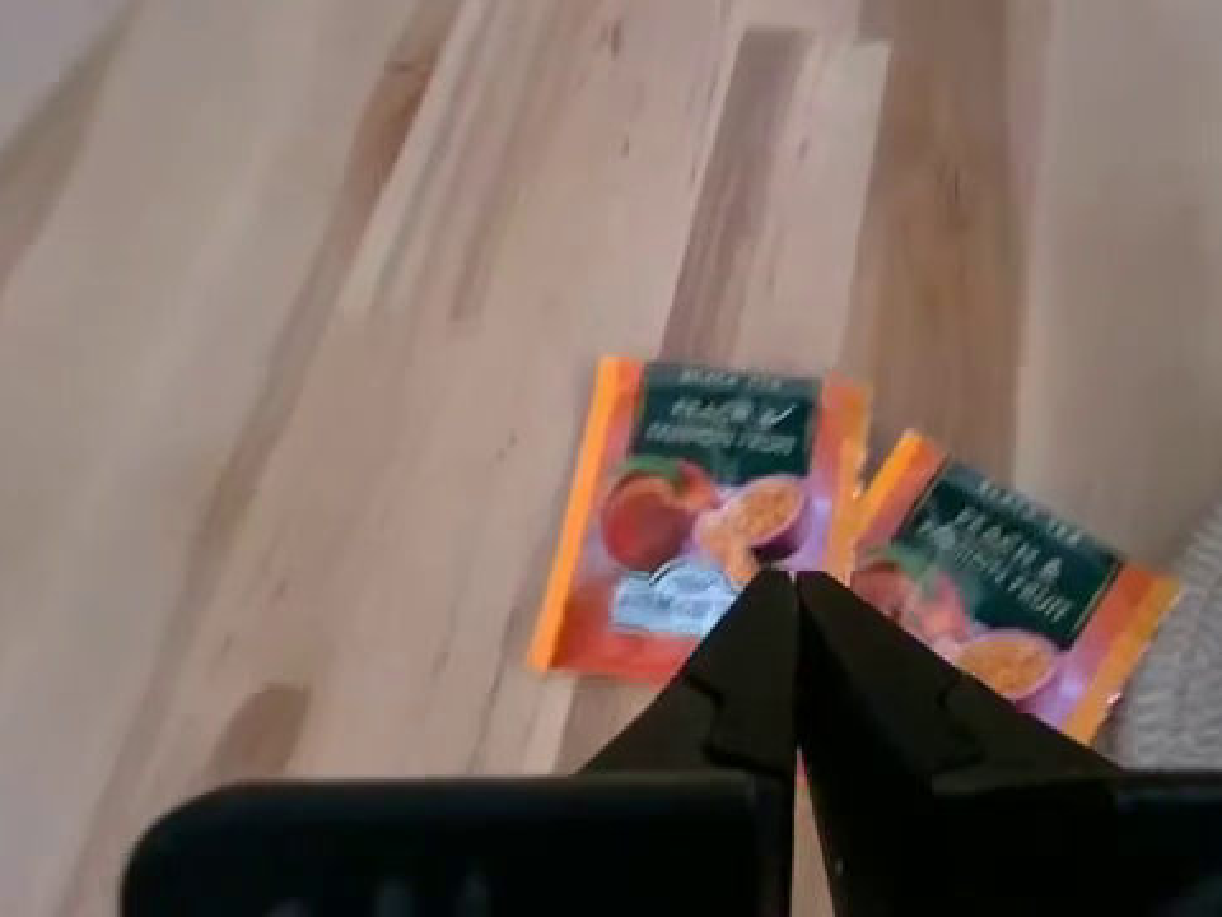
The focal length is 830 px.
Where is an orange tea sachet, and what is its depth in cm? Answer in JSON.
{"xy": [714, 492], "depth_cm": 18.8}
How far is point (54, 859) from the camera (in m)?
0.171
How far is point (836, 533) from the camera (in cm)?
18.3
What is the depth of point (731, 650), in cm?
7.9
